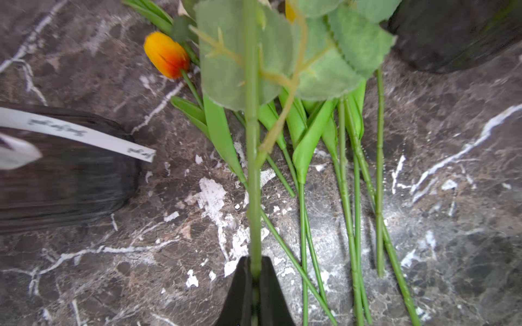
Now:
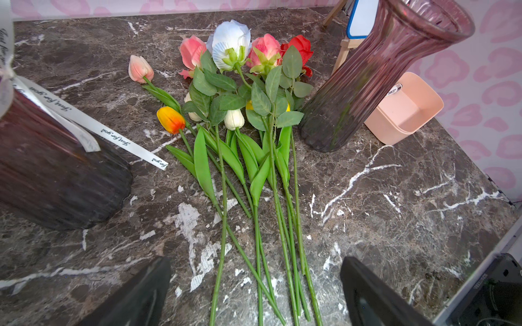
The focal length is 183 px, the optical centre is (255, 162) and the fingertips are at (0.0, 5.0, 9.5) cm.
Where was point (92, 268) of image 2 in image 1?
[128, 248]
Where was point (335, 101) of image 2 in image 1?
out of view
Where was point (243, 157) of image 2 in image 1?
[282, 106]
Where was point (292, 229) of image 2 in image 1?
[359, 210]
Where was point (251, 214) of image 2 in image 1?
[294, 191]
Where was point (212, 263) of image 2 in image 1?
[247, 249]
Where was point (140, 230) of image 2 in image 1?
[163, 211]
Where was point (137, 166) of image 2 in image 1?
[143, 133]
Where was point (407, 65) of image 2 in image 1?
out of view
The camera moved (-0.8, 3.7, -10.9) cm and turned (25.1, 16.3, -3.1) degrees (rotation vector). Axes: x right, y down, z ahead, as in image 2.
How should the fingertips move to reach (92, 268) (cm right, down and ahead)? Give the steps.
Same point in image 1: (128, 248)
Lens distortion: small
With the camera's turn undone = (128, 248) rotated by (-25.1, -16.3, 3.1) degrees = (-100, 447)
Parallax in x = -100 - 92 = -192 px
Pixels from centre = -100 - 255 = -355 px
Depth = (focal length * move right - pixels from centre * move ahead) / parallax = (183 * (-0.8) - (-355) * (-10.9)) / (-192) = (-146.4 - 3869.5) / (-192) = -4015.9 / (-192) = 20.9 cm
Right of the camera ~ -18.6 cm
Down from the camera ~ 11.4 cm
Offset = (right, down, depth) - fingertips = (-18.6, 11.4, 20.9) - (0.0, 5.0, 9.5) = (-18.6, 6.4, 11.4) cm
Would closing now pinch that exact spot? no
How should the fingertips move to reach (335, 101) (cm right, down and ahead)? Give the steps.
Same point in image 1: out of view, so can't triangulate
Estimated depth ~ 27.3 cm
Right of the camera ~ 12.1 cm
Down from the camera ~ -8.6 cm
Offset = (right, down, depth) - fingertips = (12.1, -8.6, 27.3) - (0.0, 5.0, 9.5) = (12.1, -13.6, 17.8) cm
Would closing now pinch that exact spot? no
